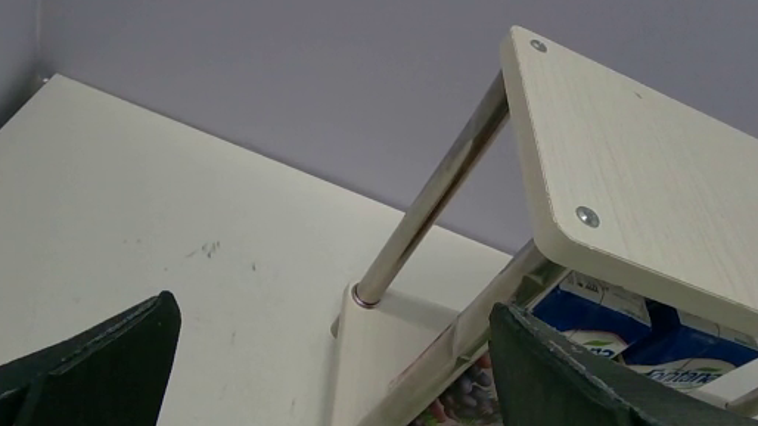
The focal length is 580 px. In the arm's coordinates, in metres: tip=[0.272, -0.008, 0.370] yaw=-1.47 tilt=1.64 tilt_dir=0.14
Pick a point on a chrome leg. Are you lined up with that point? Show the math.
Chrome leg: at (528, 273)
Spot straight below the gripper: below the image
Offset right in the image ≈ 0.118 m
Offset up in the image ≈ 0.097 m
Image right, in the arm's axes = (cos(yaw), sin(yaw)) = (cos(-1.47), sin(-1.47)) = (0.101, -0.995)
Image up, in the arm's axes = (-sin(yaw), cos(yaw)) = (0.995, 0.101)
Move = offset right · image right + offset up · image up = 0.118 · (0.101, -0.995) + 0.097 · (0.995, 0.101) = (0.108, -0.108) m
New position = tip + move = (0.272, -0.008) + (0.108, -0.108) = (0.380, -0.116) m
Length of the move = √(0.108² + (-0.108)²) = 0.153 m
Lined up (within 0.02 m)? 0.153 ≥ 0.02, so no
